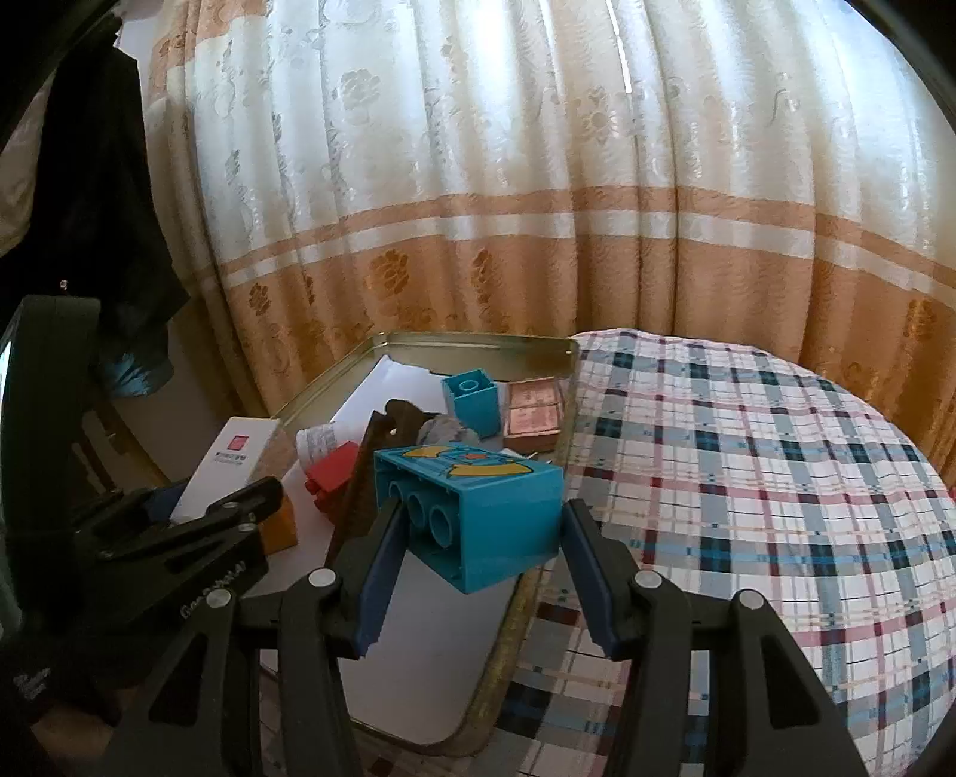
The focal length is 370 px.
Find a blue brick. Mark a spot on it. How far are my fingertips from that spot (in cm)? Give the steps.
Where the fingertips would meet: at (485, 512), depth ≈ 12.9 cm
Blue brick: at (486, 527), depth ≈ 9.6 cm
Forward = object depth - fingertip depth = 9.6 - 12.9 = -3.3 cm
Right of the fingertips ≈ 0.0 cm
Down from the fingertips ≈ -0.5 cm
Straight-line distance = √(forward² + right² + down²) = √((-3.3)² + 0.0² + (-0.5)²) = 3.3 cm
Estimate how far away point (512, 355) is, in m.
0.318
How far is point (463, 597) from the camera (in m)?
0.163
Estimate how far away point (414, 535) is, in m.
0.118
